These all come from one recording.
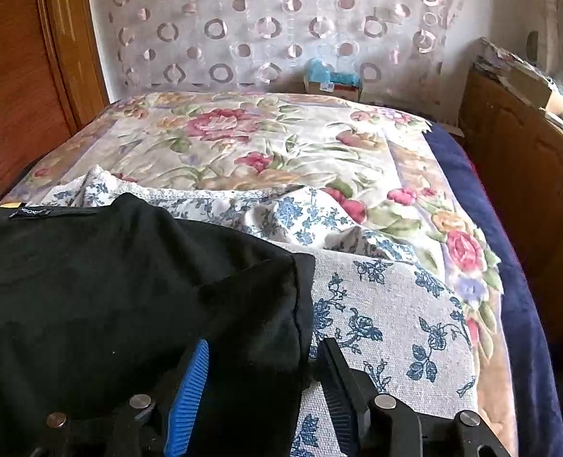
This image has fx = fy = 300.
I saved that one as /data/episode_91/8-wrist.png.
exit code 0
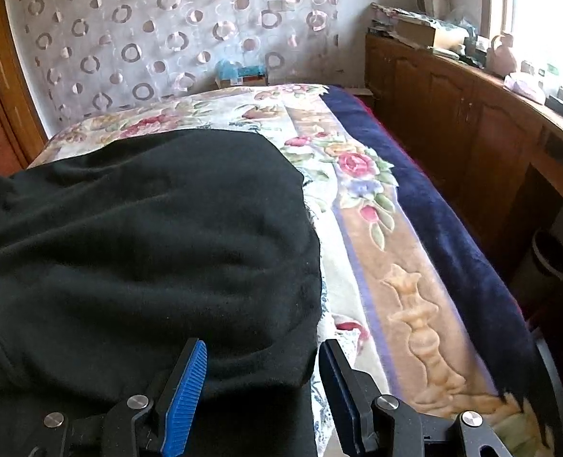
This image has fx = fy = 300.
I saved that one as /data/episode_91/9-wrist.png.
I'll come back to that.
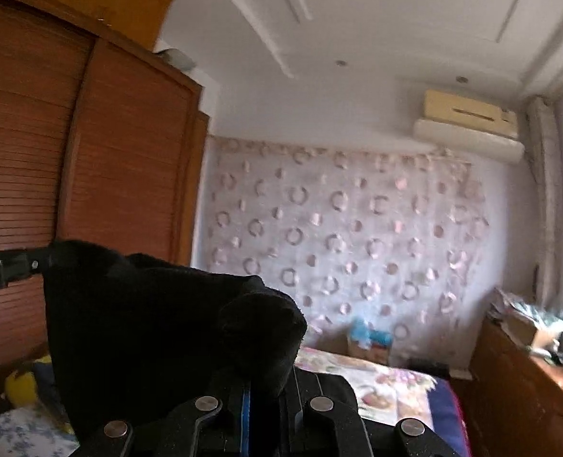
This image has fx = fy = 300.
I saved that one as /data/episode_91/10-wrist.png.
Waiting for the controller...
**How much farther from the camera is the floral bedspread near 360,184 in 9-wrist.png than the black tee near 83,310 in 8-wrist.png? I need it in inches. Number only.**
21

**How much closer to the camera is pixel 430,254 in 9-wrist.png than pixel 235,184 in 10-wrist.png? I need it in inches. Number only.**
76

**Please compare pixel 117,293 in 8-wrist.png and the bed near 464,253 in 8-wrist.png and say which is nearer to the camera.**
pixel 117,293 in 8-wrist.png

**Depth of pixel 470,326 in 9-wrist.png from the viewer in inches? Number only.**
15

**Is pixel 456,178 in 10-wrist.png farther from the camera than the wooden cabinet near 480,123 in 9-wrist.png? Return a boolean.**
true

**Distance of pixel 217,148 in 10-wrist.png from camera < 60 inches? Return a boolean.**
false

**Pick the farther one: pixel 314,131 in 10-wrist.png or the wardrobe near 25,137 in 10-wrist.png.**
pixel 314,131 in 10-wrist.png

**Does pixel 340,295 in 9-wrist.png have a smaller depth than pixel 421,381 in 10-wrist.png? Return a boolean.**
true

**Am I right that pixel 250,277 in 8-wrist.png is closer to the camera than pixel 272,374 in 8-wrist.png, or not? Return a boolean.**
false

